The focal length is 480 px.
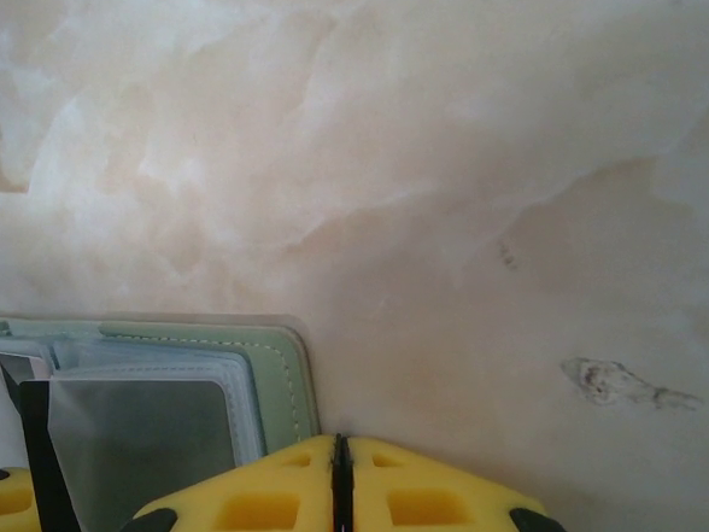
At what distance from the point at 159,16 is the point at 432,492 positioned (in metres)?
0.095

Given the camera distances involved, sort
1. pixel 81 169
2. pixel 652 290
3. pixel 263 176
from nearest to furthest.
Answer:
pixel 652 290, pixel 263 176, pixel 81 169

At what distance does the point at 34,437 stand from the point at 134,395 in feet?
0.093

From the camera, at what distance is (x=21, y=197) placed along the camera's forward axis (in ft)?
0.397

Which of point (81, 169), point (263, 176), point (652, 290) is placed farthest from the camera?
point (81, 169)

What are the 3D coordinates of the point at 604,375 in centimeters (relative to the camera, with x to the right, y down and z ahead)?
(3.5, 1.6, 6.7)

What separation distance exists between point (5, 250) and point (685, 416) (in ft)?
0.524

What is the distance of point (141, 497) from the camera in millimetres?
110

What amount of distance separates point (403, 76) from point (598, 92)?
26 millimetres

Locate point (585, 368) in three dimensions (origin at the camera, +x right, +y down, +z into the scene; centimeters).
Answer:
(3.3, 1.5, 6.8)

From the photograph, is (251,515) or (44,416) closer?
(251,515)

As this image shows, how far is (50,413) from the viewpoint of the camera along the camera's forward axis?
0.358 feet

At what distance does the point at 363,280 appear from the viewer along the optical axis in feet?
0.267

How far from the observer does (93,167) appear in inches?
4.16

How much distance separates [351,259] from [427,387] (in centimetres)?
2.5

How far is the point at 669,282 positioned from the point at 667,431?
0.021 meters

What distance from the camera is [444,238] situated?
7.3cm

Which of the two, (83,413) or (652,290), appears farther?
(83,413)

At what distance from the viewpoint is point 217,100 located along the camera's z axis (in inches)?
3.41

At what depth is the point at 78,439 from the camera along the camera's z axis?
11.0cm

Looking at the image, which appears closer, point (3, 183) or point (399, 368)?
point (399, 368)

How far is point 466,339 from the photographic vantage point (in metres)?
0.075

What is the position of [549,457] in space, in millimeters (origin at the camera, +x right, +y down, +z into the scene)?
(30, 30, 73)
